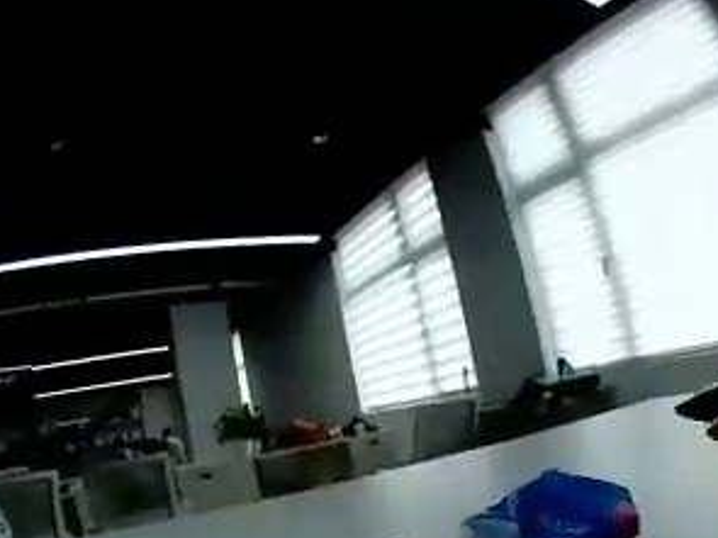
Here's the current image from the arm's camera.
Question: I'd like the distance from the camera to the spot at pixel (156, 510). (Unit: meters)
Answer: That's 2.42 m.

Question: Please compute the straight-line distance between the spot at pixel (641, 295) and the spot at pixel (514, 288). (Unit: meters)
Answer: That's roughly 0.92 m.

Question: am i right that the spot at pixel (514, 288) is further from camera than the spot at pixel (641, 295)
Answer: yep

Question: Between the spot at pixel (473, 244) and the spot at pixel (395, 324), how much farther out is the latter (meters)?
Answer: by 1.01 m

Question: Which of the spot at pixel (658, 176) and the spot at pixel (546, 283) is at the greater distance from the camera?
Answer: Farther: the spot at pixel (546, 283)

